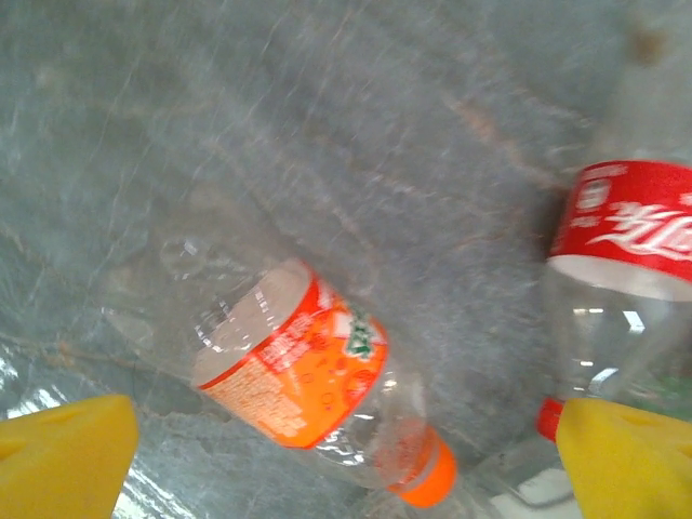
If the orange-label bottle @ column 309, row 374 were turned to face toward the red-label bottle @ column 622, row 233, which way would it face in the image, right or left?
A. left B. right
B
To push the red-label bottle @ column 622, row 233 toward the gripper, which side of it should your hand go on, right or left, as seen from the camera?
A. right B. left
A
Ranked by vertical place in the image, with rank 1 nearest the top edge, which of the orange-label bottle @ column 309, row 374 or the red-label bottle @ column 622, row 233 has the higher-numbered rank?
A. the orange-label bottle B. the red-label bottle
A
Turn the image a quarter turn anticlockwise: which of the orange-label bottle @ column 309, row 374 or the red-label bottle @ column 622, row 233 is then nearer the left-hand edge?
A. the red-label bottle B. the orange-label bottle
A
